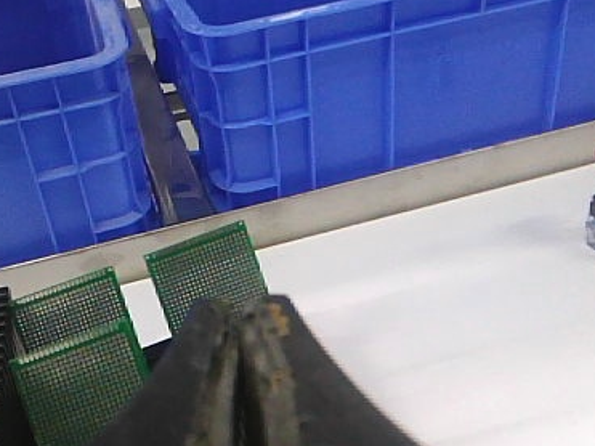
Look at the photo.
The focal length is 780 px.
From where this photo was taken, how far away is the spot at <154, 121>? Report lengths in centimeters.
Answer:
About 70.8 centimeters from the camera.
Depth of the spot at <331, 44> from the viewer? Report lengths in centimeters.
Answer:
Depth: 54.4 centimeters.
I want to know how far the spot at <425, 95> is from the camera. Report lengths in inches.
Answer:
That's 23.7 inches.
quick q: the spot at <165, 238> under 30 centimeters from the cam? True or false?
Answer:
False
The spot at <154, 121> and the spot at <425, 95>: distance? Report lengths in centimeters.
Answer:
The distance is about 25.1 centimeters.
